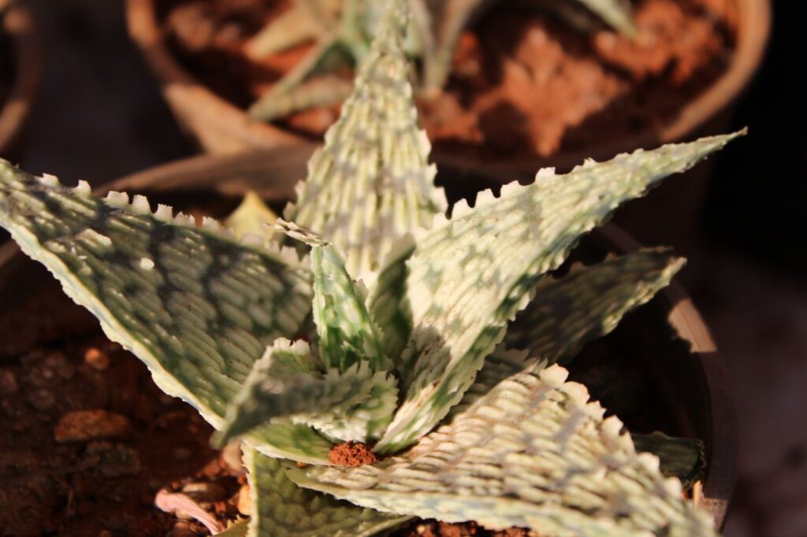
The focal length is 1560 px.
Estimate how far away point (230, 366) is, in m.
0.262
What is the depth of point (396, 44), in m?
0.287
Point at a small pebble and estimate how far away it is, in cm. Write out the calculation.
Location: (92, 426)
Opposite edges: (56, 428), (130, 424)
Size in the image = sqrt((130 - 56)**2 + (428 - 424)**2) = 74 px
True size ~ 1.4 cm
Distance = focal length * true size / size in the image = 1560 * 1.4 / 74 = 29.5 cm
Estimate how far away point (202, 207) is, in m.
0.329
